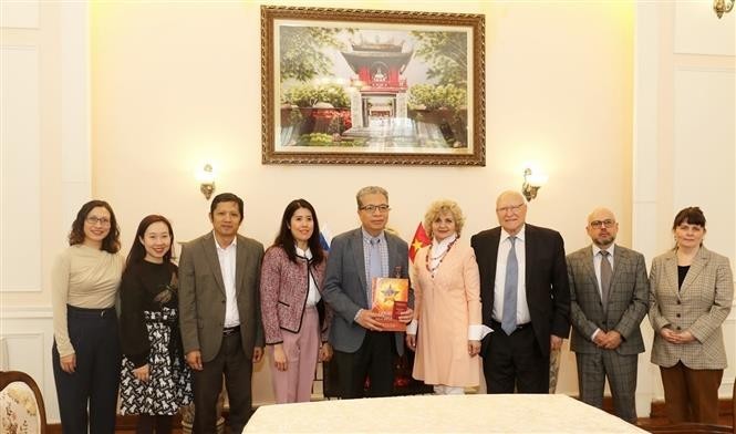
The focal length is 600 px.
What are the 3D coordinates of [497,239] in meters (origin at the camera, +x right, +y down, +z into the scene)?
(0.83, 0.15, 3.85)

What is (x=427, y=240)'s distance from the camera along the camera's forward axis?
5117mm

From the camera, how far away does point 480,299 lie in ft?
12.4

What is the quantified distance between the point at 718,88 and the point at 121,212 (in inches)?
209

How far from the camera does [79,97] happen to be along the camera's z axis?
185 inches

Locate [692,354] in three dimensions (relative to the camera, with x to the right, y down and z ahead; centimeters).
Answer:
(204, 87, 379)

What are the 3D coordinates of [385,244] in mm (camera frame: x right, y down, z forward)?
(110, 169, 3744)

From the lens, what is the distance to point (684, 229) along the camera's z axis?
3791 millimetres

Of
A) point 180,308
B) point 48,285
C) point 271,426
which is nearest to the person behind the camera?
point 271,426

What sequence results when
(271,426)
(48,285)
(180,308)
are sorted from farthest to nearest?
(48,285) → (180,308) → (271,426)

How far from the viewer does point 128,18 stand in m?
4.94

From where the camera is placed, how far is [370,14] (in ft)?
17.0

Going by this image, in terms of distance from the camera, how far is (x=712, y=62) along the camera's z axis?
5.34 meters

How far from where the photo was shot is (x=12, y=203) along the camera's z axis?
15.3 feet

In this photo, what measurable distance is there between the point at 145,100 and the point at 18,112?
941 mm

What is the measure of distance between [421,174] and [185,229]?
2.07m

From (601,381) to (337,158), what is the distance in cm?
268

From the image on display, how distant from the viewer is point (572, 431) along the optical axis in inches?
77.9

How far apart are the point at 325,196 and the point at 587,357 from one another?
245cm

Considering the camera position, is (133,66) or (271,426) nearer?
(271,426)

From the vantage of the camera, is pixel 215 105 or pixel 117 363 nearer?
pixel 117 363

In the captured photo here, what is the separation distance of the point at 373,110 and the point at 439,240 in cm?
188

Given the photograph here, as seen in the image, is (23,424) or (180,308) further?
(180,308)
